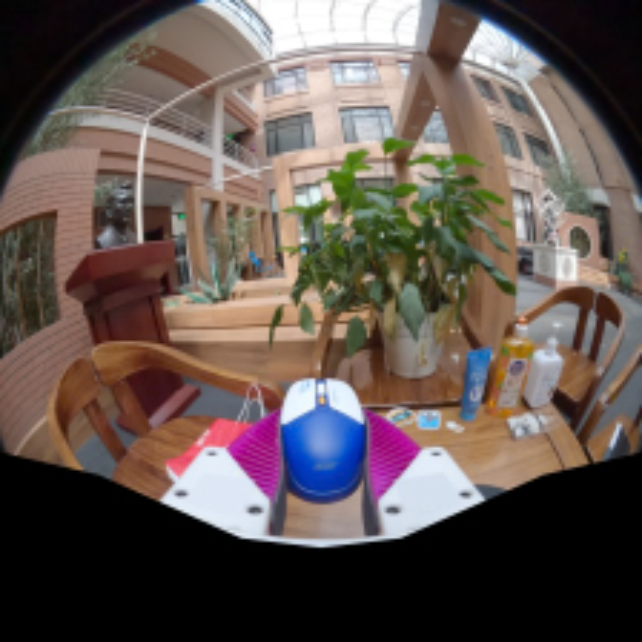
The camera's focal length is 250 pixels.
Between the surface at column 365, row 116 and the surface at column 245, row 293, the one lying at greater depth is the surface at column 365, row 116.
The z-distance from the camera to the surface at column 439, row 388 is 0.81 meters.
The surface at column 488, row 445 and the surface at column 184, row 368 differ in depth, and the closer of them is the surface at column 488, row 445.
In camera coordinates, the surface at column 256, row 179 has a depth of 7.32 meters.
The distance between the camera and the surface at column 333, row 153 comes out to 3.85 meters.
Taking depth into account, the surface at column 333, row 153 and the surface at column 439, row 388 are 4.49 meters apart.
